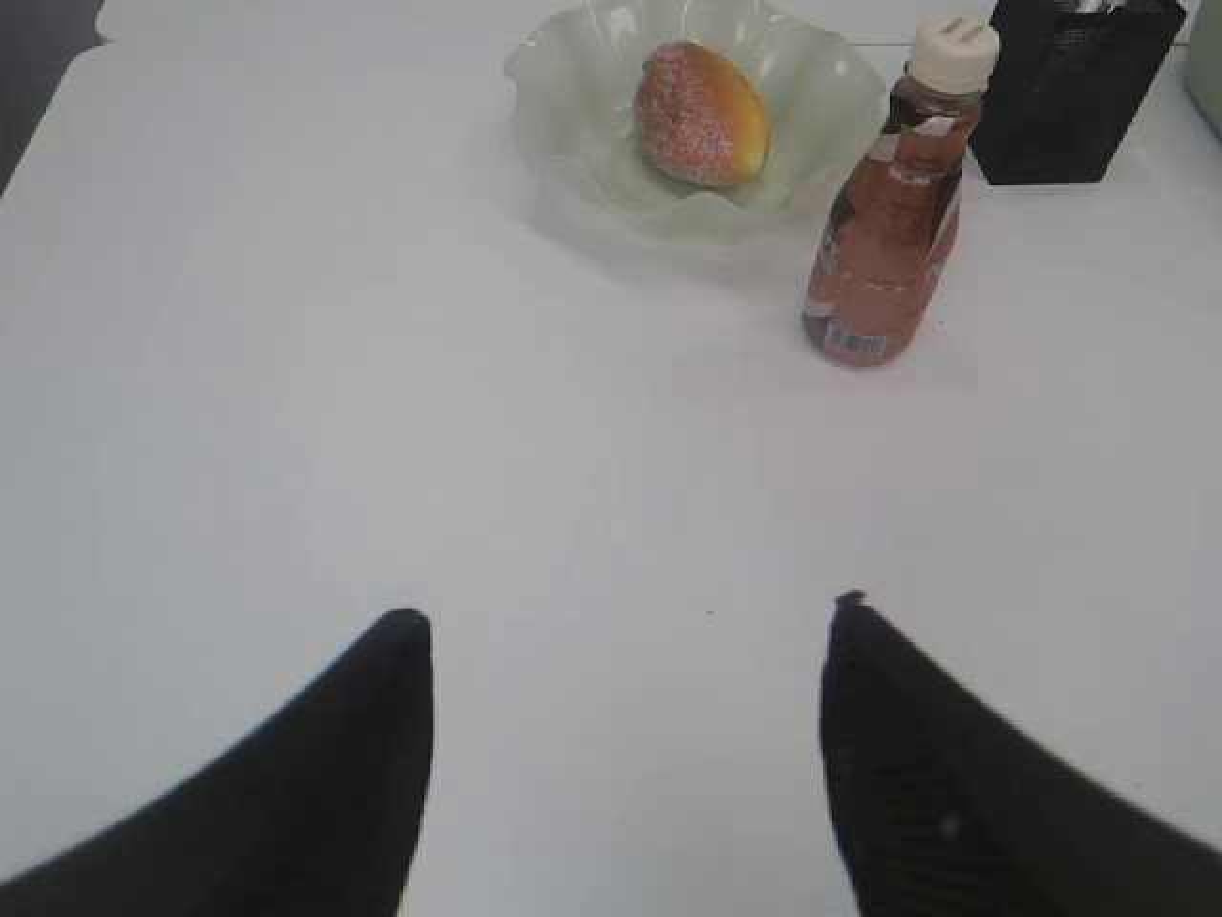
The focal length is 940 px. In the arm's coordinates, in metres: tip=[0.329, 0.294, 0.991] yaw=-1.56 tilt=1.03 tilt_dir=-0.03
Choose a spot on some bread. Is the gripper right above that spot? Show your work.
Bread: pixel (701, 113)
Spot straight below the gripper: below the image
Offset right in the image ≈ 0.056 m
Offset up in the image ≈ 0.393 m
Image right, in the arm's axes = (cos(yaw), sin(yaw)) = (cos(-1.56), sin(-1.56)) = (0.011, -1.000)
Image up, in the arm's axes = (-sin(yaw), cos(yaw)) = (1.000, 0.011)
Move = offset right · image right + offset up · image up = 0.056 · (0.011, -1.000) + 0.393 · (1.000, 0.011) = (0.394, -0.052) m
Goal = tip + move = (0.329, 0.294) + (0.394, -0.052) = (0.723, 0.242) m
Length of the move = √(0.394² + (-0.052)²) = 0.397 m
Lined up (within 0.02 m)? 0.397 ≥ 0.02, so no
